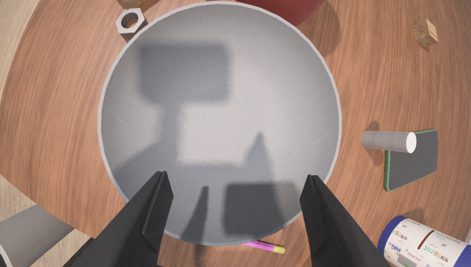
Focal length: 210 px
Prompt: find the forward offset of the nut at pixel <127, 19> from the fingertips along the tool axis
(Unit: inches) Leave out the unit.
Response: 4.8

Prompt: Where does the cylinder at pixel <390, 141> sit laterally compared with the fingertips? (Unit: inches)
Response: right: 5.5

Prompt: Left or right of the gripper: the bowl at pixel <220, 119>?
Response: left

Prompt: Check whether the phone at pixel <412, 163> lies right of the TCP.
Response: yes

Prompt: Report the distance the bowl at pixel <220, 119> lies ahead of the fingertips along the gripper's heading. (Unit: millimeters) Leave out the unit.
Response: 85

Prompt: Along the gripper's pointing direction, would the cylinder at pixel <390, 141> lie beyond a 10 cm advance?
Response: no

